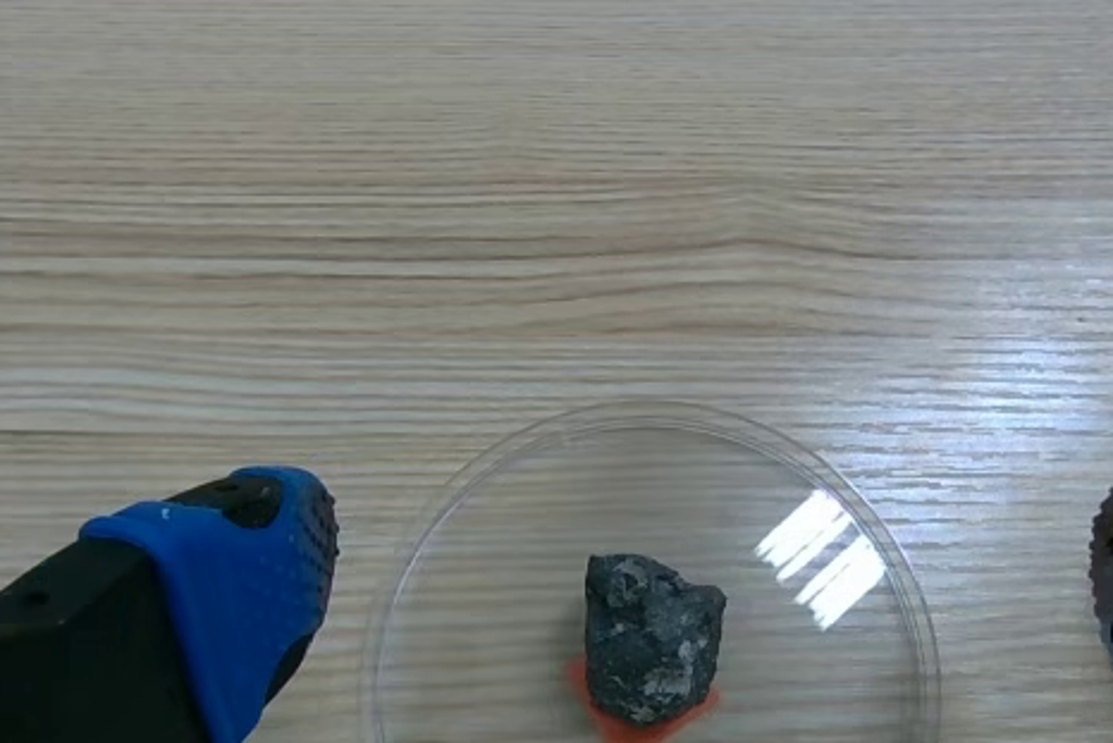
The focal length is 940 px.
[request] Length of the straight line joining the mineral near (653, 641) and the table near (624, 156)?
(1) 2.2 cm (2) 4.9 cm (3) 10.6 cm (4) 23.2 cm
[reply] (3) 10.6 cm
[request] I'm curious how wide the mineral is.
(1) 2.2 cm (2) 4.0 cm
[reply] (1) 2.2 cm
[request] Work out how far the mineral is from the camera's viewpoint.
(1) 1.6 cm (2) 14.5 cm (3) 3.3 cm (4) 6.9 cm
[reply] (2) 14.5 cm
[request] what is distance of the table to the camera
(1) 19.5 cm (2) 35.8 cm (3) 65.7 cm
[reply] (1) 19.5 cm
